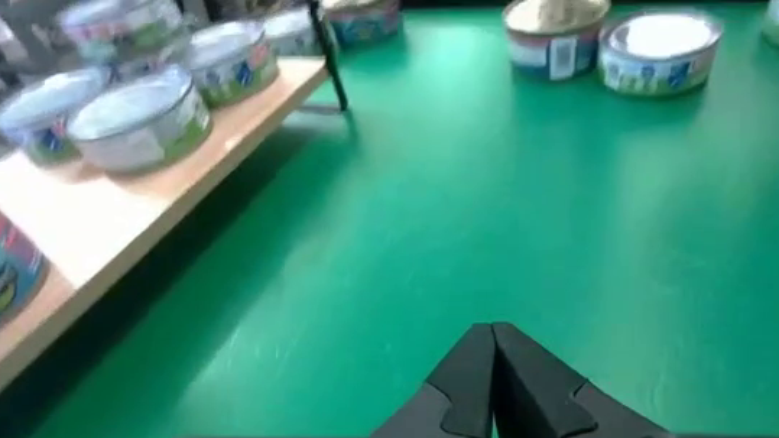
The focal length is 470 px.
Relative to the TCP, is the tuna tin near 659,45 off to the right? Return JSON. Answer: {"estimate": true}
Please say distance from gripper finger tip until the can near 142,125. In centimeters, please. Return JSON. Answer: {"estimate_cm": 28.9}
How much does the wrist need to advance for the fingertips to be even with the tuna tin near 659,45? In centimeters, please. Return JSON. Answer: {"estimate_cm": 27.8}
